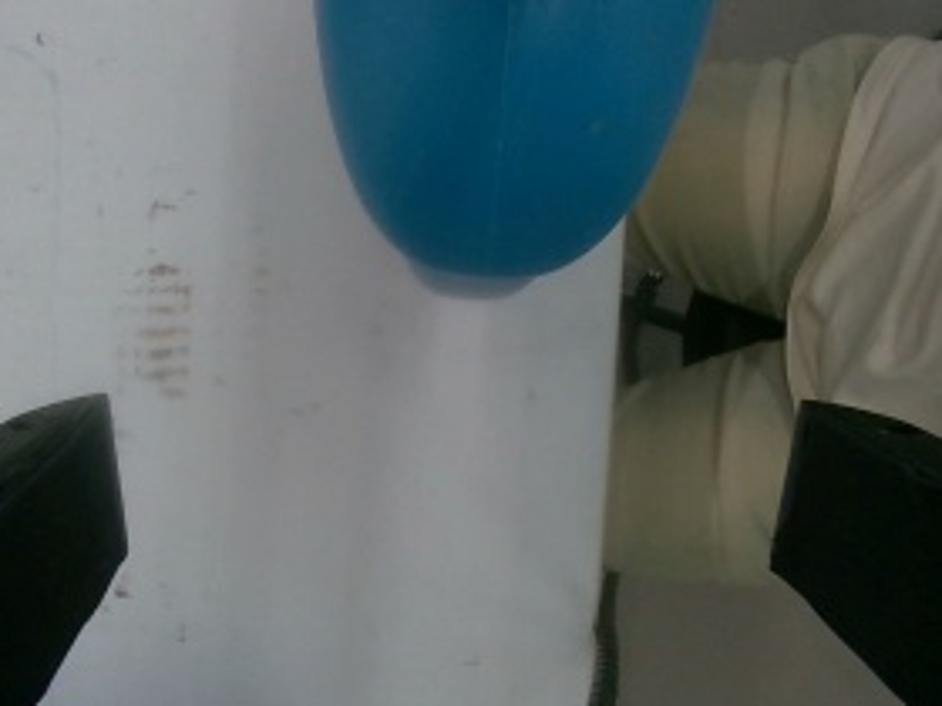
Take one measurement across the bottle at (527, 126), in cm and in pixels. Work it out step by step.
Physical size ≈ 4.5 cm
Opposite edges: (334, 126), (671, 126)
Size in the image = 671 - 334 = 337 px
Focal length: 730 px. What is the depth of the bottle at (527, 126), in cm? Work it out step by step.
Depth = focal length * physical size / size in the image = 730 * 4.5 / 337 = 9.7 cm
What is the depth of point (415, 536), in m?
0.380
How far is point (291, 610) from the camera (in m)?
0.389
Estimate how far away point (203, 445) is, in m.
0.390
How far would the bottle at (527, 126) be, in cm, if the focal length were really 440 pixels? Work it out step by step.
Depth = focal length * physical size / size in the image = 440 * 4.5 / 337 = 5.9 cm
